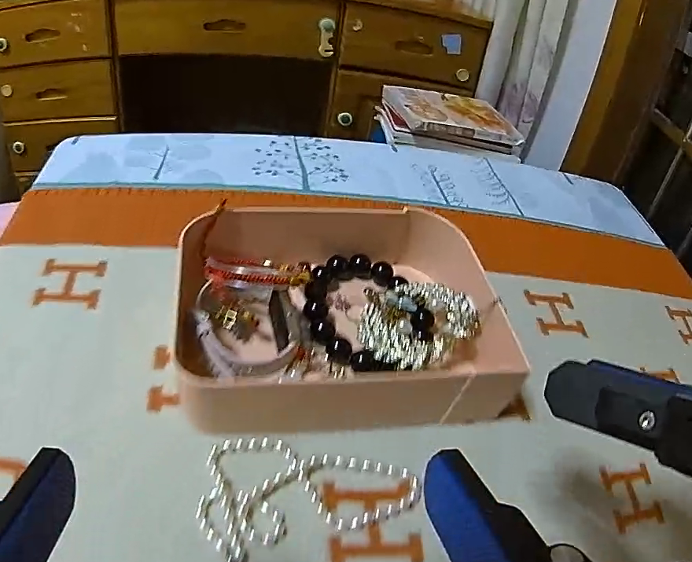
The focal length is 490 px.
From this vantage point, how far off is point (370, 87)? Roughly 41.7 in
Say the depth of point (52, 200). Roughly 13.3 in
What is the depth value of point (106, 203)? Roughly 13.5 in
Give me the direct distance from point (239, 108) to point (106, 203). Roughly 41.7 in
